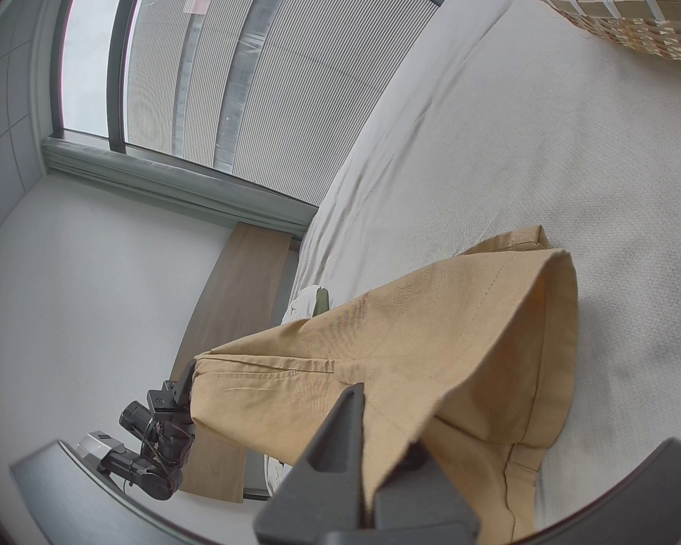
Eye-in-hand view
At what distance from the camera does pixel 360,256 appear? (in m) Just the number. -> 0.447
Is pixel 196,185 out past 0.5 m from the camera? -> yes
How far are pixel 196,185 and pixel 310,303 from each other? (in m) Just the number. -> 1.167
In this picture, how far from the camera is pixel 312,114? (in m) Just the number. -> 1.039
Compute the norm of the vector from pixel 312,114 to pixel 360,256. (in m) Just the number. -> 1.025
